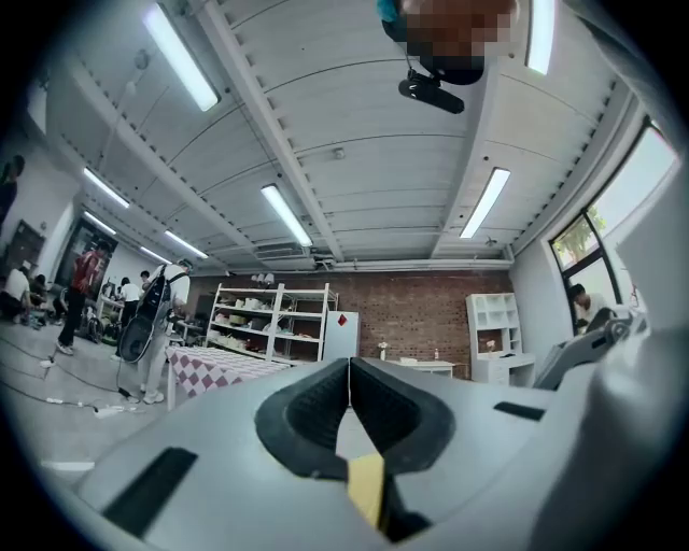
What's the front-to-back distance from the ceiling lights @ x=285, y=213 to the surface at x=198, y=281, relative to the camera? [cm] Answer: 256
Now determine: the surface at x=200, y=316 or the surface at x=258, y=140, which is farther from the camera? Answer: surface at x=200, y=316
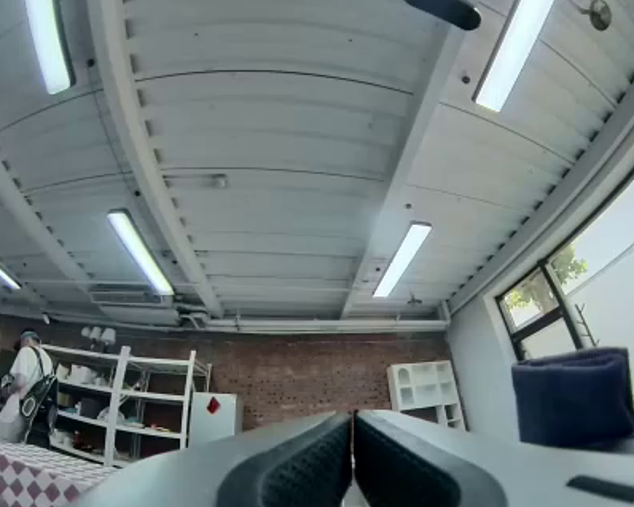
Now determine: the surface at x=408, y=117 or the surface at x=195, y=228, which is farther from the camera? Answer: surface at x=195, y=228
